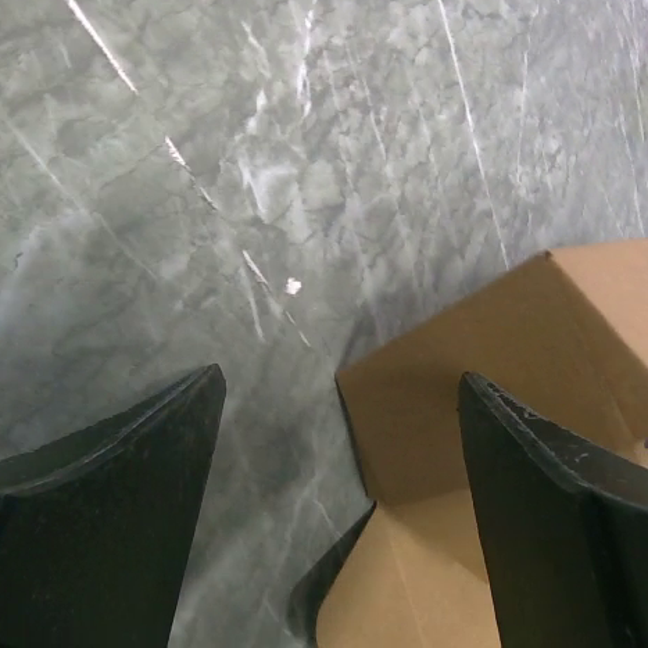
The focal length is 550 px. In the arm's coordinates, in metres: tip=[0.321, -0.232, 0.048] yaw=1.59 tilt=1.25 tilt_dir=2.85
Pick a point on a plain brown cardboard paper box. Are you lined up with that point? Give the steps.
Plain brown cardboard paper box: at (589, 332)
Spot straight below the gripper: (267, 392)
Error right in the image ≈ 0.032 m
Error up in the image ≈ 0.010 m
Image right, in the arm's axes = (cos(yaw), sin(yaw)) = (cos(1.59), sin(1.59)) = (-0.019, 1.000)
Image up, in the arm's axes = (-sin(yaw), cos(yaw)) = (-1.000, -0.019)
Move = error right × image right + error up × image up = 0.032 × (-0.019, 1.000) + 0.010 × (-1.000, -0.019) = (-0.011, 0.032) m
New position = tip + move = (0.321, -0.232) + (-0.011, 0.032) = (0.310, -0.200) m
Length of the move = √((-0.011)² + 0.032²) = 0.034 m
Lined up (within 0.02 m)? 0.034 ≥ 0.02, so no
